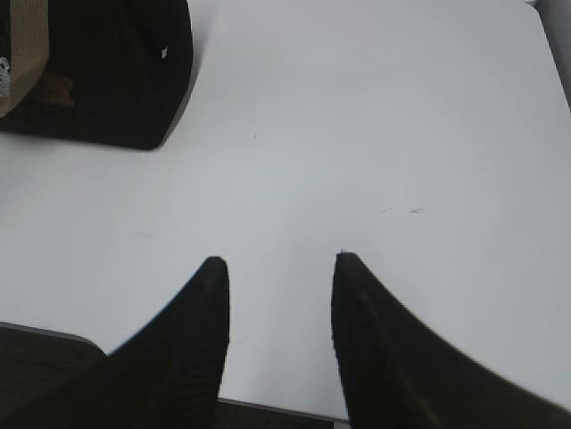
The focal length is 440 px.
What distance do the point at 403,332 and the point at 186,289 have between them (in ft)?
0.153

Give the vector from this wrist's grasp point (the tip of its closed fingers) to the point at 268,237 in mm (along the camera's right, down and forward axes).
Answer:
(-15, 8, 259)

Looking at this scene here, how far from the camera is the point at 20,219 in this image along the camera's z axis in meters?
0.376

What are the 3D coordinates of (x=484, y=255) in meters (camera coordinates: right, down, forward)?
(0.171, 0.049, 0.383)

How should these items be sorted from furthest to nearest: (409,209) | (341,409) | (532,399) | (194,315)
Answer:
(409,209) → (341,409) → (194,315) → (532,399)

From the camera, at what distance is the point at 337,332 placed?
112 mm

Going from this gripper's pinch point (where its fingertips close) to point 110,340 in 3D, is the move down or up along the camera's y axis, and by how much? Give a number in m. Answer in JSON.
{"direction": "down", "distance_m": 0.079}

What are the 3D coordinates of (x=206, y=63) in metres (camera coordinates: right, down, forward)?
(-0.092, -0.154, 0.499)

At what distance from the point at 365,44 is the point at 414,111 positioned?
118mm

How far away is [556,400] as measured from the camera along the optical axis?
1.049 ft

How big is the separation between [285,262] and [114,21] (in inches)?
9.01

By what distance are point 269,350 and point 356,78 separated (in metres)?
0.318

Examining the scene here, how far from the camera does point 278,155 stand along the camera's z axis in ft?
1.416

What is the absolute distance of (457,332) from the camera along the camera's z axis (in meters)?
0.344

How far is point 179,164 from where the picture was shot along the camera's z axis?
16.44 inches

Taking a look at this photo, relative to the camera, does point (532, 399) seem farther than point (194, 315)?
No

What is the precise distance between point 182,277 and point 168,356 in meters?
0.293

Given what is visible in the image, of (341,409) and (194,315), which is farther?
(341,409)

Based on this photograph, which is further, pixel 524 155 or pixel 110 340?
pixel 524 155

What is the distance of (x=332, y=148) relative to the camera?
1.444 ft

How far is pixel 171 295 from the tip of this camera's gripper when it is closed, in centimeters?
24.8

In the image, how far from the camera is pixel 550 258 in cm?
38.5

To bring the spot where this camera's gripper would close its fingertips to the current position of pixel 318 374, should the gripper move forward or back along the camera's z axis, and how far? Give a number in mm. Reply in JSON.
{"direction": "forward", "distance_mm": 200}

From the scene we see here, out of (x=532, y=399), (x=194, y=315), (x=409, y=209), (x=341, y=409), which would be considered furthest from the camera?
(x=409, y=209)

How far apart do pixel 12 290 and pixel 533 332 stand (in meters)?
0.407

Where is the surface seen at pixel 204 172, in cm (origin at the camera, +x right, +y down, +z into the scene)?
(-7.8, -2.4, 41.4)

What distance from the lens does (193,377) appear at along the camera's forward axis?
74 millimetres
